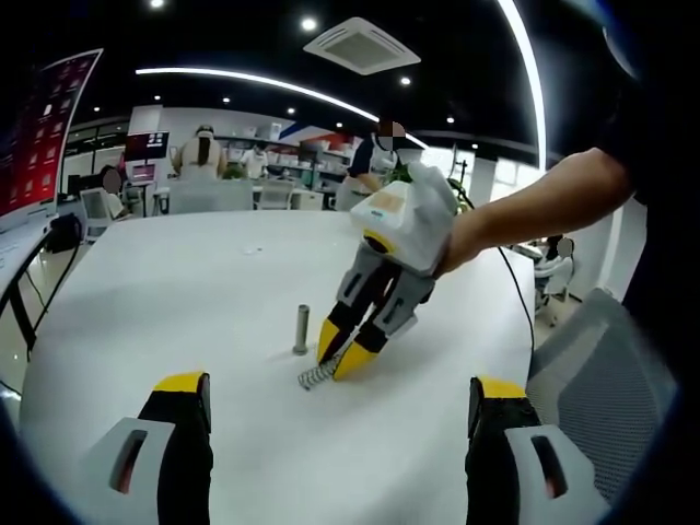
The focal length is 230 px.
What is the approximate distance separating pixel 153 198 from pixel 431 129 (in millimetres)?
5422

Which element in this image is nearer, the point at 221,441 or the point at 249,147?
the point at 221,441

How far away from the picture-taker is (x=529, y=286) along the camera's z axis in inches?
25.65

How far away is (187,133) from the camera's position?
10.967ft

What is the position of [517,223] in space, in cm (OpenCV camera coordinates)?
(18.4, -5.1, 19.2)

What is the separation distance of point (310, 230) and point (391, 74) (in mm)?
3656

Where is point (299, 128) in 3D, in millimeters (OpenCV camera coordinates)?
(-1094, -3380, 4660)

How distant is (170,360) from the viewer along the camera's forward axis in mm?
176

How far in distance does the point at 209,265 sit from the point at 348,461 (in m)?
0.419

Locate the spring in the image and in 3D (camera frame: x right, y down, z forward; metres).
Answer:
(315,375), at (-0.029, 0.102, 0.207)

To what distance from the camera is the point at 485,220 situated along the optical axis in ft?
0.664

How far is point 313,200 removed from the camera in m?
3.335

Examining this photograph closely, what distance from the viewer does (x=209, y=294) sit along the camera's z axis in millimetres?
311

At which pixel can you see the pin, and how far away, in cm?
(301,329), 22.9 cm

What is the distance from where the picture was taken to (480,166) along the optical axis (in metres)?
4.237

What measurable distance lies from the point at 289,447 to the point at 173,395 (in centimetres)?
11.4

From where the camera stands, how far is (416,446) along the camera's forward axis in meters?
0.144

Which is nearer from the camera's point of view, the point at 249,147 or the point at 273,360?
the point at 273,360

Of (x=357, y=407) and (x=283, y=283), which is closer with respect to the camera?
(x=357, y=407)
